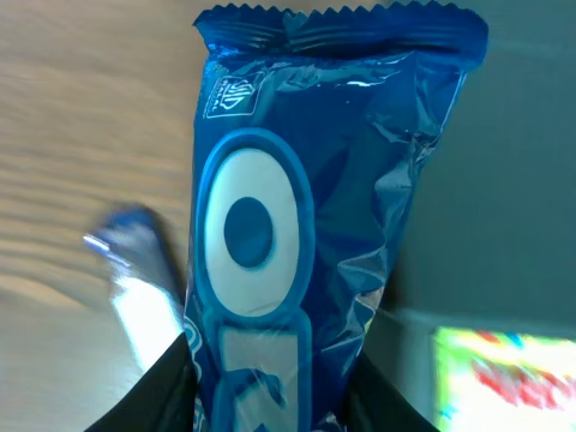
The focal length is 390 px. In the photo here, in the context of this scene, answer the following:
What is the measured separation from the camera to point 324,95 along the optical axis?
0.221 ft

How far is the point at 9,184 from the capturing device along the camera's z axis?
0.22 m

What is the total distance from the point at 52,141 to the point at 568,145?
0.956ft

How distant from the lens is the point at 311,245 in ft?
0.21

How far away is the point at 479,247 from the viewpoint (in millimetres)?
175

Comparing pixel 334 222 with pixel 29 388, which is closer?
pixel 334 222

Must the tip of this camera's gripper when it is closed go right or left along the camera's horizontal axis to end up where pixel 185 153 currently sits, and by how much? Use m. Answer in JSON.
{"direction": "left", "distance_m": 0.055}

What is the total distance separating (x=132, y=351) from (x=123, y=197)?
91 millimetres

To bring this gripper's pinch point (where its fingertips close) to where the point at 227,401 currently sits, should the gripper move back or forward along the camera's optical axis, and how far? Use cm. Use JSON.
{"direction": "back", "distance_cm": 2.7}

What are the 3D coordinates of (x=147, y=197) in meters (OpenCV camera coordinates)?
(-0.085, -0.011, 0.228)

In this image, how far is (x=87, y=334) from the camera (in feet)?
0.72

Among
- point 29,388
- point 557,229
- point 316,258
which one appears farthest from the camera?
point 29,388

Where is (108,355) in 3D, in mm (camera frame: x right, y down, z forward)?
(-105, 82, 221)

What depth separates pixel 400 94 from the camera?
0.223 ft

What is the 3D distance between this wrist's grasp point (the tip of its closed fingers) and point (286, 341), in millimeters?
32

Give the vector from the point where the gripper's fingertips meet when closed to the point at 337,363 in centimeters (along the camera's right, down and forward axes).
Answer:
(1.6, -0.9, -2.8)

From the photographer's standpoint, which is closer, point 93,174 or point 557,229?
point 557,229

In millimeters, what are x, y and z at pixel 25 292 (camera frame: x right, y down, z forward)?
(-155, 45, 218)

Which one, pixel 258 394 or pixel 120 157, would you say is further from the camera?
pixel 120 157

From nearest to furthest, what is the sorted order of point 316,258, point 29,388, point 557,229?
1. point 316,258
2. point 557,229
3. point 29,388

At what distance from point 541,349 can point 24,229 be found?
1.011ft

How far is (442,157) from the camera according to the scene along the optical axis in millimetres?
198

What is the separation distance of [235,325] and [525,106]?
0.754 ft

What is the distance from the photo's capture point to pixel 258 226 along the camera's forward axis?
0.218 feet

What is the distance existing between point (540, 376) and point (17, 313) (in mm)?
304

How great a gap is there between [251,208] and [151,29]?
0.22 m

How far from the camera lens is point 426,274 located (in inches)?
6.47
